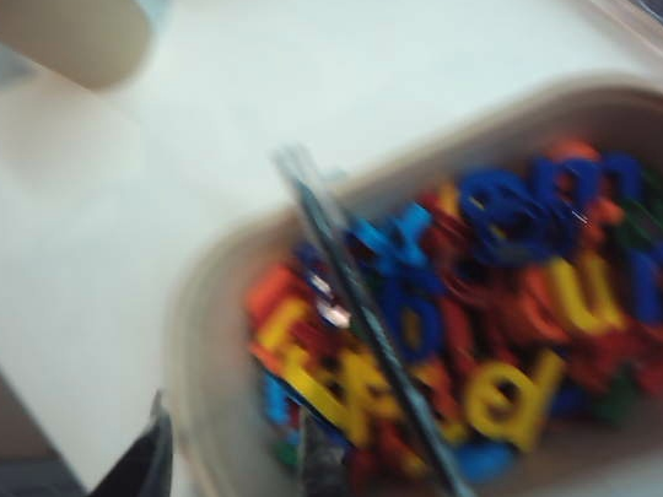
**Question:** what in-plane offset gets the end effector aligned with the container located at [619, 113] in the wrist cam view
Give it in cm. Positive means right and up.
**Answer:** +11.2, +1.5

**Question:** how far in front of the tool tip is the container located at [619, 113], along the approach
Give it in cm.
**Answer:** 10.6

